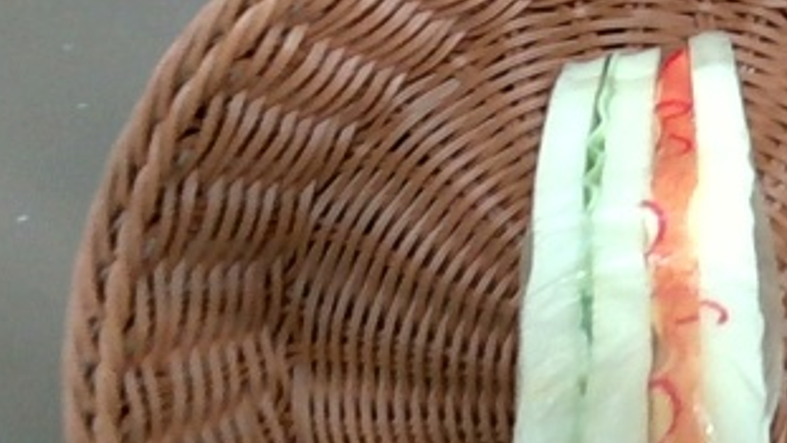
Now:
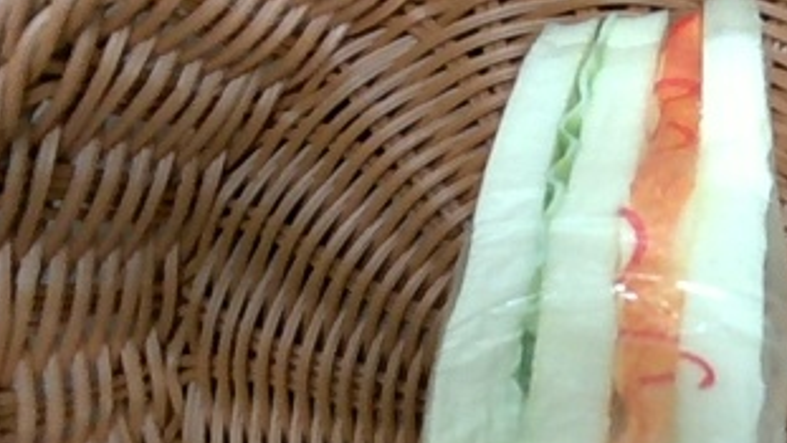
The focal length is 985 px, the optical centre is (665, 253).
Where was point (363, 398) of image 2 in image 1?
[434, 369]
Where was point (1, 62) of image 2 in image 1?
[157, 120]
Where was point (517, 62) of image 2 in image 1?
[543, 94]
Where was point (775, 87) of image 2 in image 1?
[747, 101]
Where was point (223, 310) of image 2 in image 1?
[319, 305]
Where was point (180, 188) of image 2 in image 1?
[282, 210]
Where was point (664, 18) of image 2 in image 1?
[657, 54]
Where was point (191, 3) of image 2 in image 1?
[291, 68]
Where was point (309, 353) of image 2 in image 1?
[390, 335]
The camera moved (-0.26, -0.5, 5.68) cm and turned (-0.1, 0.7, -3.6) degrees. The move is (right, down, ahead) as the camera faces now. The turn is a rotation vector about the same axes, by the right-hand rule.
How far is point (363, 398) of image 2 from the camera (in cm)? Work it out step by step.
In image 1: (434, 369)
Lens distortion: small
With the camera's turn undone = (434, 369) rotated by (0.1, -0.7, 3.6) degrees = (415, 352)
Disparity in x = 415 - 363 = 52 px
Pixels from centre = 415 - 665 = -250 px
Depth = (focal length × move right - pixels from centre × move ahead) / disparity = (985 × (-0.26) - (-250) × 5.68) / 52 = (-256.1 - (-1420)) / 52 = 1163.9 / 52 = 22.4 cm
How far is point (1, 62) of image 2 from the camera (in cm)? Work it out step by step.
In image 1: (157, 120)
Lens distortion: small
With the camera's turn undone = (157, 120) rotated by (0.1, -0.7, 3.6) degrees = (151, 85)
Disparity in x = 151 - 1 = 150 px
Pixels from centre = 151 - 665 = -514 px
Depth = (focal length × move right - pixels from centre × move ahead) / disparity = (985 × (-0.26) - (-514) × 5.68) / 150 = (-256.1 - (-2919.52)) / 150 = 2663.42 / 150 = 17.8 cm
